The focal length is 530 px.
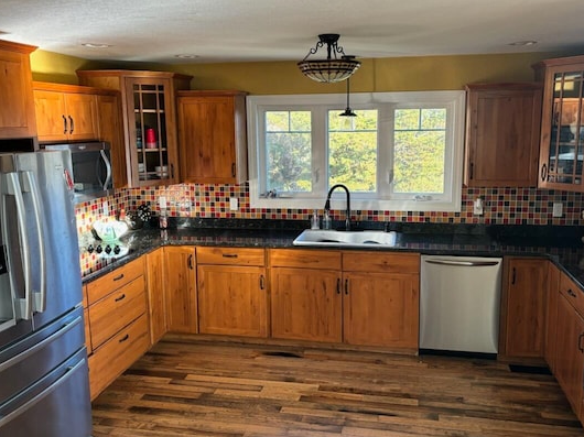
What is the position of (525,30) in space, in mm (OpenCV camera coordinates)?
(1339, -1083, 2971)

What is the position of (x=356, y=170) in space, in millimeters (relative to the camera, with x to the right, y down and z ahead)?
(549, -413, 4469)

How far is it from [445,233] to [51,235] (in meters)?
2.97

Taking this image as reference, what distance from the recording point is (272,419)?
10.6 ft

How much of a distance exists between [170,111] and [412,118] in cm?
198

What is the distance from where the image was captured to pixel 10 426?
242 centimetres

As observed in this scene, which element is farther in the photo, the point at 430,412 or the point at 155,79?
the point at 155,79

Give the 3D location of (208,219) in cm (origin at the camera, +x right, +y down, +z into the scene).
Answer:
(-75, 1, 478)

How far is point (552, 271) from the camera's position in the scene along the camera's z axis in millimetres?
3537

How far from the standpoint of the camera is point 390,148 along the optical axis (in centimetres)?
436

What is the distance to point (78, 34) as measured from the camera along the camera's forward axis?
3.01 m

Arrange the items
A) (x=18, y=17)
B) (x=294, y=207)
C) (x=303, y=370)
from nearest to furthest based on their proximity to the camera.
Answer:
1. (x=18, y=17)
2. (x=303, y=370)
3. (x=294, y=207)

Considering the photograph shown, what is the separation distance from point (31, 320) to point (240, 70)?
272cm

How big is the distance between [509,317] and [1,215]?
10.7 feet

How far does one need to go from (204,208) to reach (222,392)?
5.81ft

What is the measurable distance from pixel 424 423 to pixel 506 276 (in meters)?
1.24

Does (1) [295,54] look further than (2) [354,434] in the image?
Yes

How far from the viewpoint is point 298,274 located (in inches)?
161

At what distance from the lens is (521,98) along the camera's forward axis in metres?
3.81

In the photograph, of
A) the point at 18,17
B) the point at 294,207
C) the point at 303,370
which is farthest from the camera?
the point at 294,207

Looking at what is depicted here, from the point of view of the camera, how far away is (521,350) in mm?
3777

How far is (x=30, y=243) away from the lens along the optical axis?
2.45m

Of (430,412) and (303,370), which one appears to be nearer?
(430,412)
